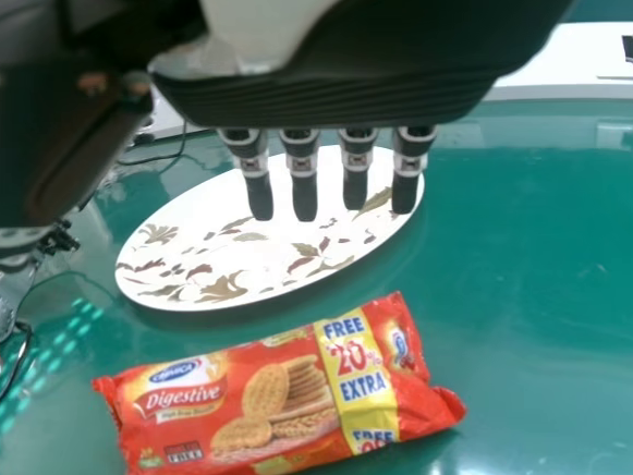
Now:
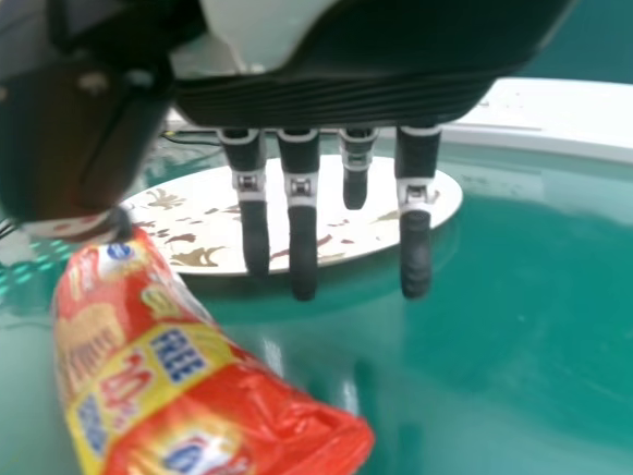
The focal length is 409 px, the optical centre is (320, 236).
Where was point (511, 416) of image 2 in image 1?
[512, 354]
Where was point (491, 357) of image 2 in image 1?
[487, 315]
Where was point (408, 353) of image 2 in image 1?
[427, 326]
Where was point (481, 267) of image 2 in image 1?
[457, 239]
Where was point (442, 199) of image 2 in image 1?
hidden
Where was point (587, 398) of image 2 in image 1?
[560, 329]
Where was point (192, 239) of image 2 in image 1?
[208, 269]
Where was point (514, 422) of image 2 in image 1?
[515, 358]
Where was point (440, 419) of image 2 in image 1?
[466, 369]
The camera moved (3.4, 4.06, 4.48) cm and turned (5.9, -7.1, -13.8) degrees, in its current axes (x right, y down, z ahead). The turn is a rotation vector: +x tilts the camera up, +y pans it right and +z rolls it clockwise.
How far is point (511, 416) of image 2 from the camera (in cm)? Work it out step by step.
Same point in image 1: (512, 354)
Lens distortion: too large to triangulate
Depth by eye: about 12.5 cm
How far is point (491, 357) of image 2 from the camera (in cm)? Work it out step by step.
Same point in image 1: (487, 315)
Lens distortion: too large to triangulate
Depth by eye: about 15.4 cm
